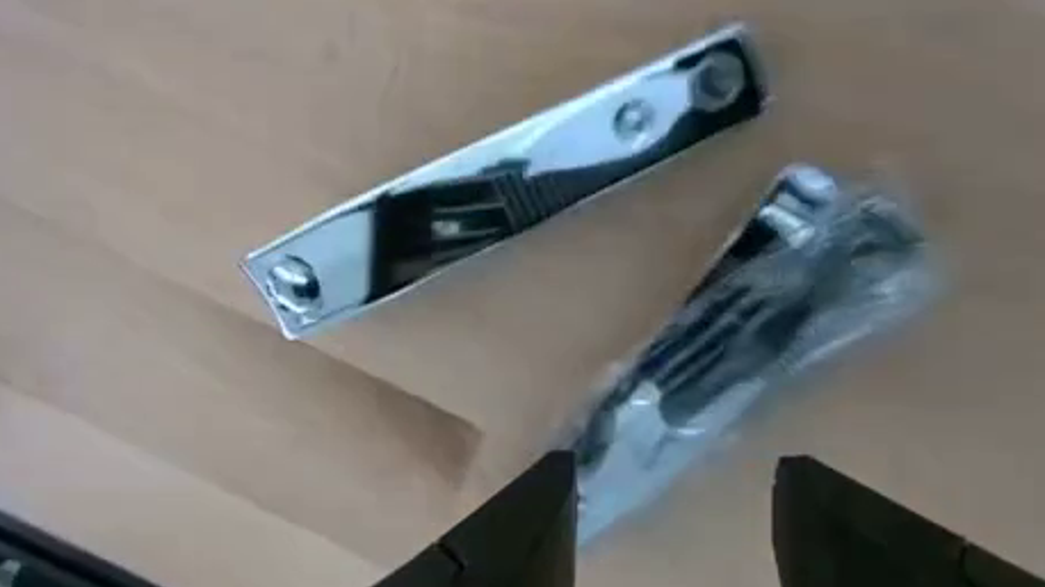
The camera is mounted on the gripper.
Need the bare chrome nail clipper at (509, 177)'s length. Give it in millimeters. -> That's around 78 mm.
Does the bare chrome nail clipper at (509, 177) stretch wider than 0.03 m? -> no
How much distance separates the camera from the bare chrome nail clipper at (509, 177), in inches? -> Somewhere near 4.0 in.
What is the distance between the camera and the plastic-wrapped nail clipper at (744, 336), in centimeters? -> Its depth is about 10.6 cm.
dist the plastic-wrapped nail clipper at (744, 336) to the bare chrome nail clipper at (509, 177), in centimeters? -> Estimated: 4.0 cm.
